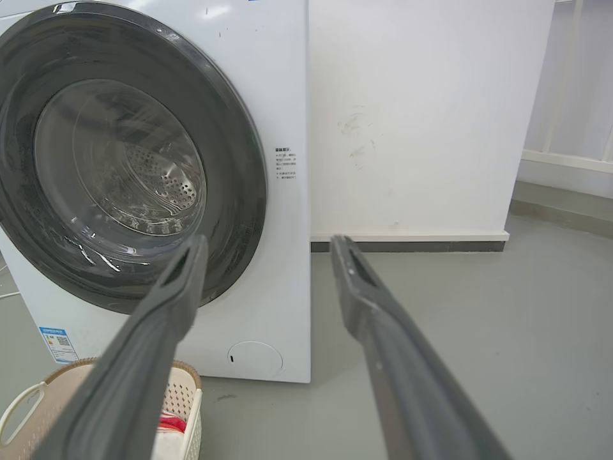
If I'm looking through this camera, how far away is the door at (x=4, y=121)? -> Approximately 16.3 in
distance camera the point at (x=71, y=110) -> Approximately 17.7 in
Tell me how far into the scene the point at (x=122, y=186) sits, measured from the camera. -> Approximately 20.6 in
